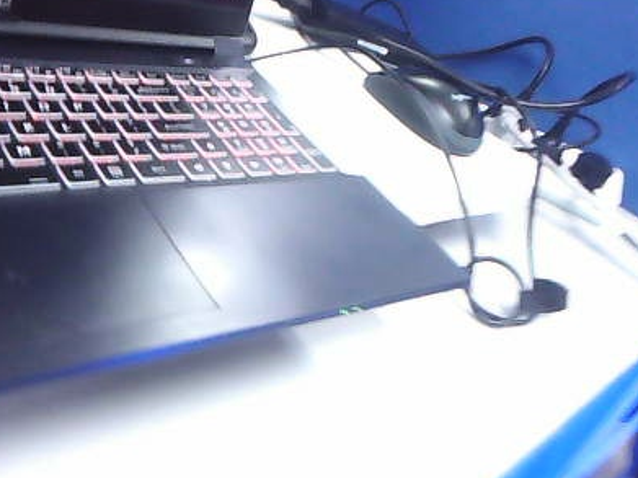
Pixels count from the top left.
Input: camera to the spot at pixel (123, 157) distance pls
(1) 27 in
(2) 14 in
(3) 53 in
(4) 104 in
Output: 2
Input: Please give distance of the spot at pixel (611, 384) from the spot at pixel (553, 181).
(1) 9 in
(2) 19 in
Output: 1
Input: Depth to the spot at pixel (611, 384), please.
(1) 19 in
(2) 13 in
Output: 1
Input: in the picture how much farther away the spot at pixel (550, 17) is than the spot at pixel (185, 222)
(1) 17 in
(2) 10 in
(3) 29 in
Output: 1
